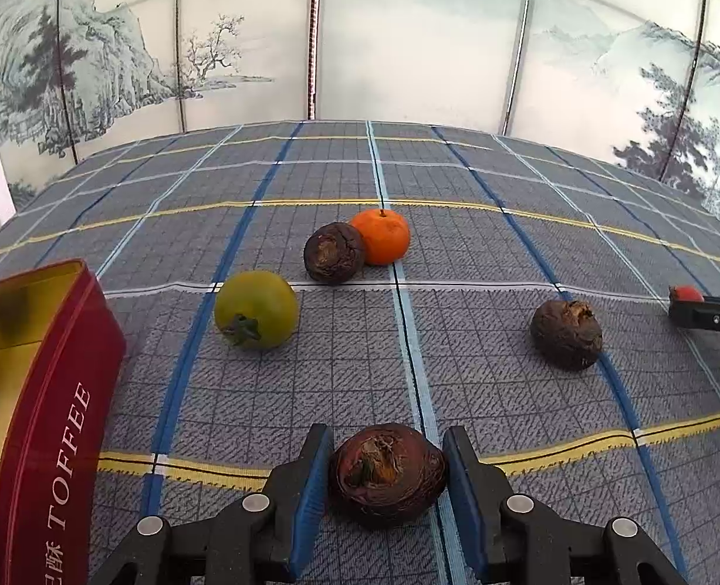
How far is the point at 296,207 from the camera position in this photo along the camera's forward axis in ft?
0.892

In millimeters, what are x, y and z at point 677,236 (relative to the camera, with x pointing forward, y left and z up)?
(327, -402, 91)

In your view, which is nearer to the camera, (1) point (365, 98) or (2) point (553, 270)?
(2) point (553, 270)

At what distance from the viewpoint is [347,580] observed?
0.083m

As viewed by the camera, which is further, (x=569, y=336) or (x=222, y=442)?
(x=569, y=336)

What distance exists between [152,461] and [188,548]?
0.226 ft

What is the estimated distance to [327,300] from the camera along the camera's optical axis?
18.5 centimetres

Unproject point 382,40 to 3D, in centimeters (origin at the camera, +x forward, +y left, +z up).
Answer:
(69.8, -4.0, 59.7)

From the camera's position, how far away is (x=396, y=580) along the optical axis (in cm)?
8.3

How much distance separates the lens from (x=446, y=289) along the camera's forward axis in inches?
7.71

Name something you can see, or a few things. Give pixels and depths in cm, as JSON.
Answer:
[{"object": "blue-grey checked cloth", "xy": [502, 401], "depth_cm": 13.8}, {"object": "dark brown wrinkled fruit", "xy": [387, 471], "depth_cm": 9.3}, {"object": "green tomato", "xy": [256, 309], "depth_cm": 14.0}, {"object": "orange mandarin", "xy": [382, 234], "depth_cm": 19.7}, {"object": "painted folding screen", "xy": [413, 31], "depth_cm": 68.0}]

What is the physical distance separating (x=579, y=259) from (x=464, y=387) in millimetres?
169

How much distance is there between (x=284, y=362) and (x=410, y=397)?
56 mm

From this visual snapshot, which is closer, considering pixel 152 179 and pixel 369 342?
pixel 369 342

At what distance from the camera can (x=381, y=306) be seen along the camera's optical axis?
18.3 cm

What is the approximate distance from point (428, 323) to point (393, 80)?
794 mm

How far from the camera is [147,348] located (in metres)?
0.155

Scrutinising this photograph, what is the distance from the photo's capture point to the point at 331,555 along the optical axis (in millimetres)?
90
